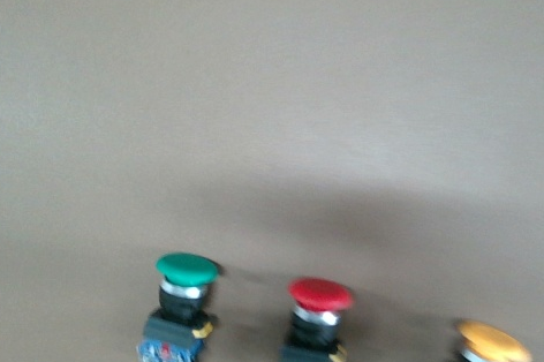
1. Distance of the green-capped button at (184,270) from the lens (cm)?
About 27.7 centimeters.
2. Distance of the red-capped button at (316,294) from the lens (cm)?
About 26.9 centimeters.
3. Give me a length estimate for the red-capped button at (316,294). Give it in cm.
About 3.8 centimeters.
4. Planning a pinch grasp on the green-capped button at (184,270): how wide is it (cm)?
About 3.7 centimeters.
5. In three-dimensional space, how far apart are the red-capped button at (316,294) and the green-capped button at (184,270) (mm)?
About 83 millimeters.
